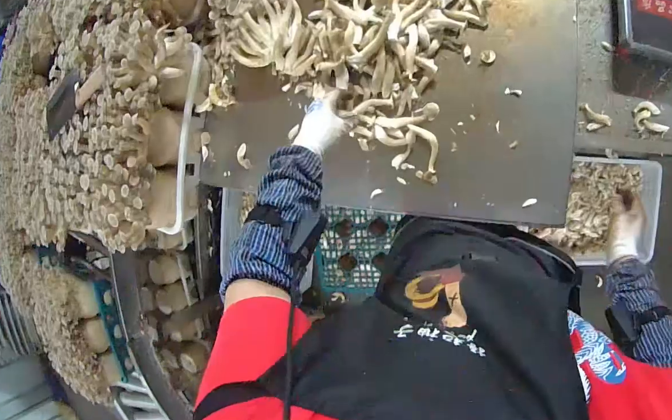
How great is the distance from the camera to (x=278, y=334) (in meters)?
0.31

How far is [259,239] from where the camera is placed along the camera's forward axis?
1.449 feet

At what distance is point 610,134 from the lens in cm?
63.8

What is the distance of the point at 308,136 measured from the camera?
547 millimetres

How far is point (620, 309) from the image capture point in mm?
368

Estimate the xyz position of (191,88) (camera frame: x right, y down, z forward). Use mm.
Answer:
(-345, -254, 716)

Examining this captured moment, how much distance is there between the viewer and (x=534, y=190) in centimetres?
57.6

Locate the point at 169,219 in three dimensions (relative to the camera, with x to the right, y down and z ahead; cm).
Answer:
(-44.1, 3.8, 84.1)

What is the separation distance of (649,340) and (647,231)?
3.219ft

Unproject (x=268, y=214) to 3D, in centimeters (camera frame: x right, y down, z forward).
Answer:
(-9.1, 0.7, 46.8)

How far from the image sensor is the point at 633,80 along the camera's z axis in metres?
0.58

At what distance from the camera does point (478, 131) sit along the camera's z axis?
23.61 inches

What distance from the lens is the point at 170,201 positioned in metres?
0.83

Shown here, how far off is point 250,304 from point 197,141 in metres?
0.56
